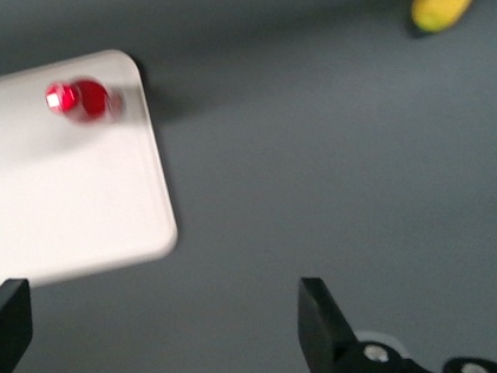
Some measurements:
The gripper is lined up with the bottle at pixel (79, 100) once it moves 3.9 in left and 1.7 in up.
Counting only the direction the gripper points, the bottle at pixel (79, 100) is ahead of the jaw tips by 11.9 in.
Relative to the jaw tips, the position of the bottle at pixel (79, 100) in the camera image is higher.
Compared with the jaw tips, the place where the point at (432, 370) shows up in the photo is lower.
